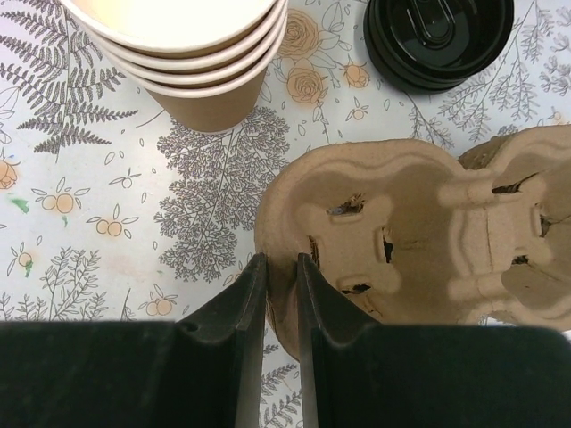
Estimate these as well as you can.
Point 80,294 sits 224 millimetres from the camera.
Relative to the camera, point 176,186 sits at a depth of 237 millimetres.
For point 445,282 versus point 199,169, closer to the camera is point 445,282.
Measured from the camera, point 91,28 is 114 millimetres away.
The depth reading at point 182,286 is 231 millimetres.
